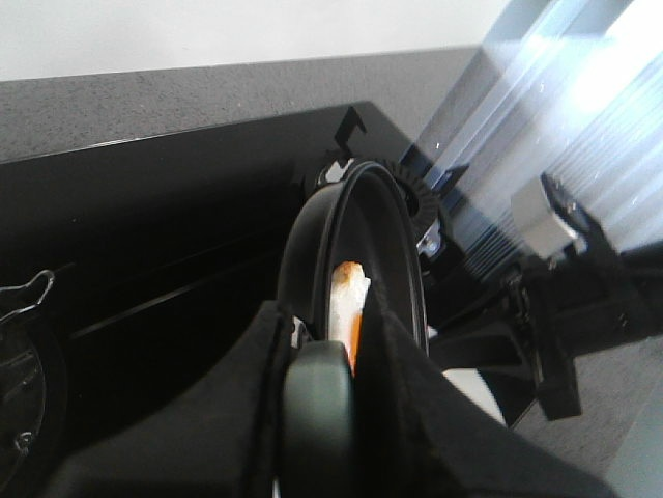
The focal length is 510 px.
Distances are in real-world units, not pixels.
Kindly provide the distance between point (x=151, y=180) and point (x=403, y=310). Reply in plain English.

The estimated distance from point (x=403, y=310) to point (x=151, y=180) is 12.0 inches.

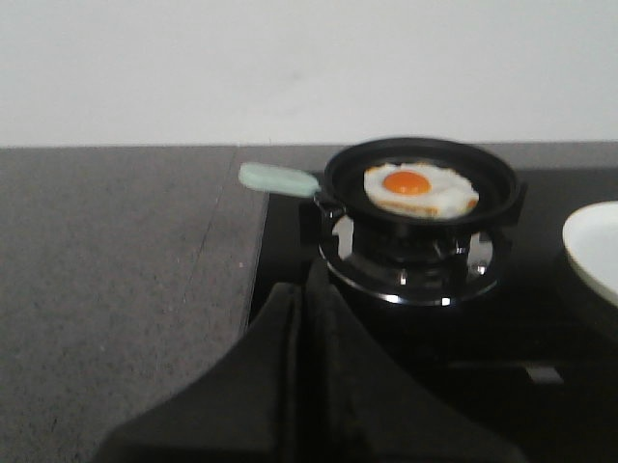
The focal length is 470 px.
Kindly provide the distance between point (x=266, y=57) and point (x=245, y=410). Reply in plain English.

The estimated distance from point (x=245, y=410) to point (x=266, y=57) is 24.5 inches.

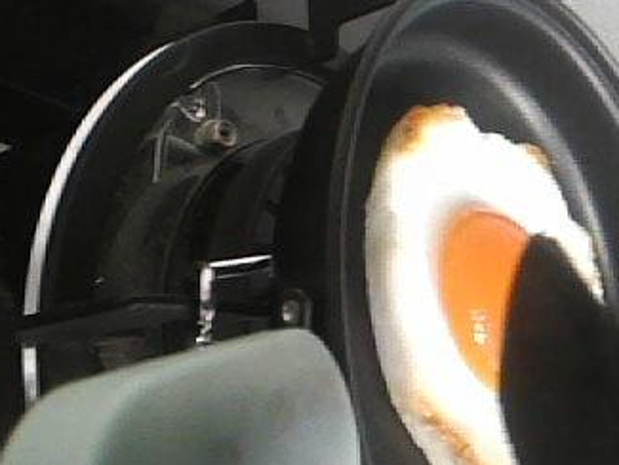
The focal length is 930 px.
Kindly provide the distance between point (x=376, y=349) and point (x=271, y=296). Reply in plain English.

The estimated distance from point (x=271, y=296) to point (x=376, y=349) is 1.6 inches.

